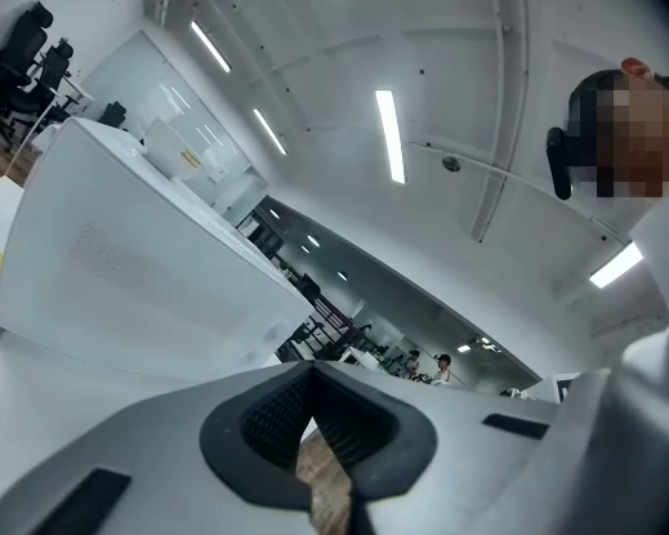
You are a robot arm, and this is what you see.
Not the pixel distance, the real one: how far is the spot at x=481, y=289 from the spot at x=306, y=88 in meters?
4.86m
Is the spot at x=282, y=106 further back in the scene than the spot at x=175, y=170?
yes
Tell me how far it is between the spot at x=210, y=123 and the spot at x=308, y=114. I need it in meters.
2.33m
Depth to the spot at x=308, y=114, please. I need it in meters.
3.70m
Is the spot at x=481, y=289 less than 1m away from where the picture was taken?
no
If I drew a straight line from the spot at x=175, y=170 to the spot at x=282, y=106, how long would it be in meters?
5.05m
